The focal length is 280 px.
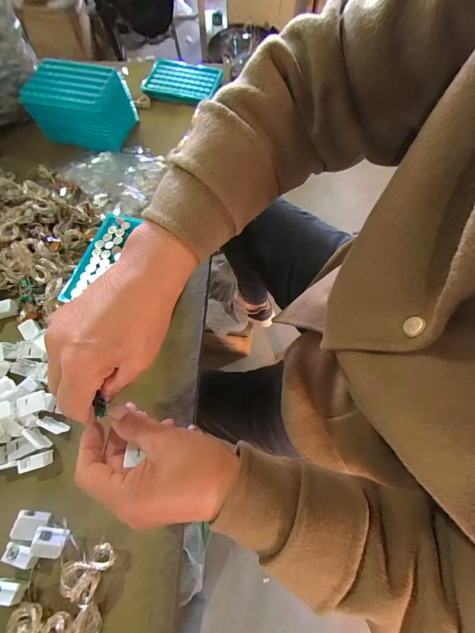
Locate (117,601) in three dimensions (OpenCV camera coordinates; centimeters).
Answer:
(-10.3, 24.5, 23.7)

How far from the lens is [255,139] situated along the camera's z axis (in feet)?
0.663

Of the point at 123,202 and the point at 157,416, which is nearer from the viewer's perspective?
the point at 157,416

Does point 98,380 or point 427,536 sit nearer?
point 98,380

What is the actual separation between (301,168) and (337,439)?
0.995 feet

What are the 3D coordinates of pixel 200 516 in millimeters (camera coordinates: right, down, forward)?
(-26, 142, 196)

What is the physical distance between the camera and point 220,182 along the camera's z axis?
0.199 m

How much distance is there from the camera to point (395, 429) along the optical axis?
181mm

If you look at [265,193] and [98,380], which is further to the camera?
[265,193]

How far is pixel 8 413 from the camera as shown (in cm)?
27.2

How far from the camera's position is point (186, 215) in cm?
19.4

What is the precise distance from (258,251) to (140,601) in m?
0.460

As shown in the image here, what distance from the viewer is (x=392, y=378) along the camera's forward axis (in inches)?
7.79

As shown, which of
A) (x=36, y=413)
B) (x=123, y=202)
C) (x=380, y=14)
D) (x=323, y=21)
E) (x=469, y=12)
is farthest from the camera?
(x=123, y=202)

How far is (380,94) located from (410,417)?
0.702 ft

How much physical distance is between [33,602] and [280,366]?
1.361ft

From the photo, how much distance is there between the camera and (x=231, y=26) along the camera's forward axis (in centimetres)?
152.3

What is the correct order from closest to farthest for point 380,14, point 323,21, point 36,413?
point 380,14 < point 323,21 < point 36,413

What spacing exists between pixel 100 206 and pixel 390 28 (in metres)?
0.380

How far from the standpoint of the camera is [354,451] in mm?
313

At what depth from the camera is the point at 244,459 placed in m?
0.211

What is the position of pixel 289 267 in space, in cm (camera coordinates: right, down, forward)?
(9.9, -9.2, 51.9)

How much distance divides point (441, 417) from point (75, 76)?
0.596 metres
